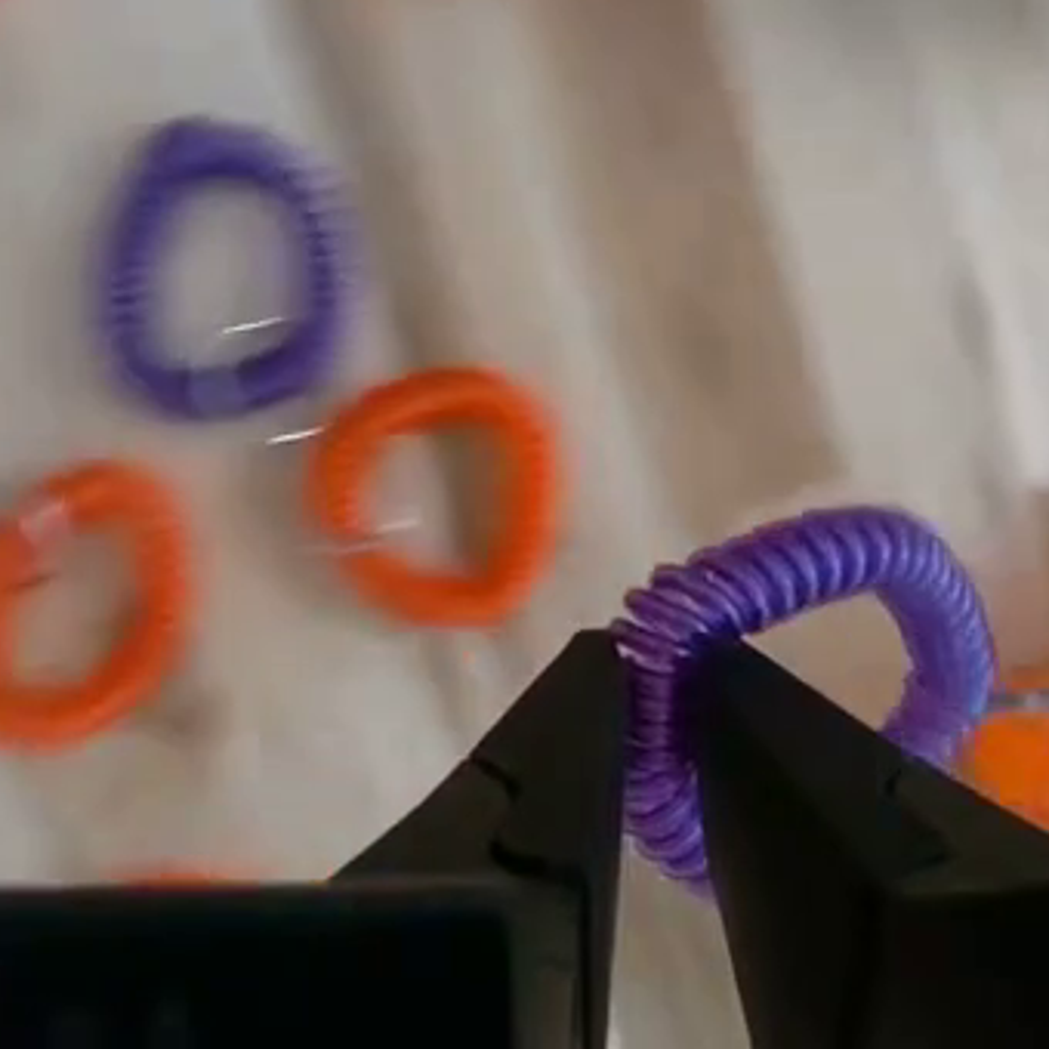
Query: What width must the gripper clear to close on the purple coiled spring keychain near x=195, y=155? Reply in plain English.
Result: Roughly 4.6 cm.
Query: How wide must the gripper open to fit around the orange-red keychain near x=436, y=399? Reply in plain English.
Result: Around 5.1 cm, I'd say.
Query: What distance separates the purple coiled spring keychain near x=195, y=155 from the camera? Reply in plain English.
Result: About 18.9 cm from the camera.
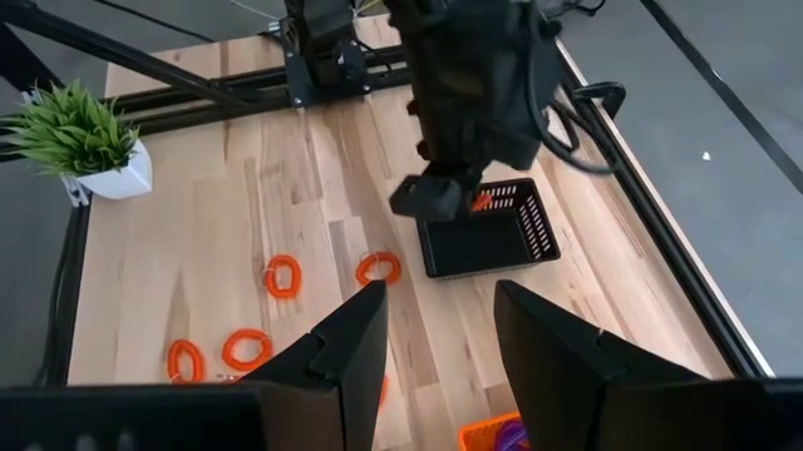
Query: What width must the gripper clear to close on the orange-red spring keychain near x=282, y=261? Reply in plain English.
Result: Roughly 4.4 cm.
Query: What distance separates the black basket from the camera? Reply in plain English.
Result: About 53.2 cm from the camera.
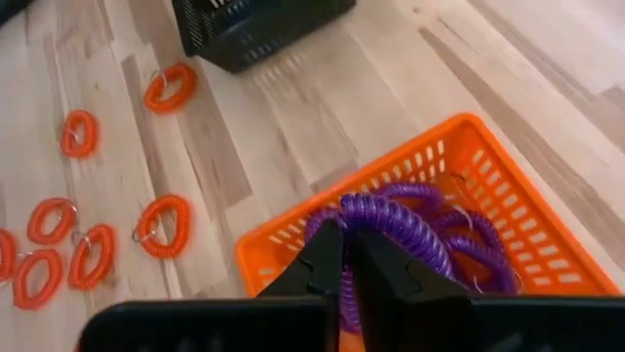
Query: What distance separates the orange-red keychain near x=179, y=71 from the camera? Reply in plain English.
Result: About 31.9 cm from the camera.
